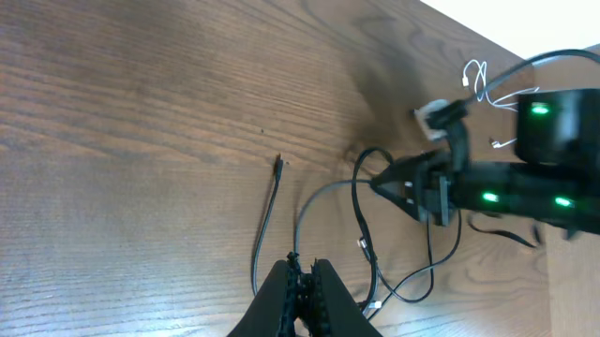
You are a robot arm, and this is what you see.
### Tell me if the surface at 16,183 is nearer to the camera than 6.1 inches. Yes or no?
No.

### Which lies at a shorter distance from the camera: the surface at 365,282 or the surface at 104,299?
surface at 104,299

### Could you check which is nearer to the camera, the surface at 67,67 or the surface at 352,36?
surface at 67,67

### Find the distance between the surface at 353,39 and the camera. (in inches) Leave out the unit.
19.1

